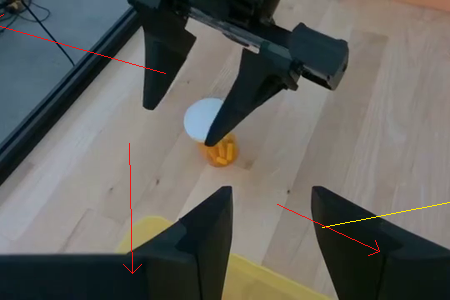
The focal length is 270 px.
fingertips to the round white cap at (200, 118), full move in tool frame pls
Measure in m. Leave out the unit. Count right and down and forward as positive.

[-0.053, -0.002, 0.138]

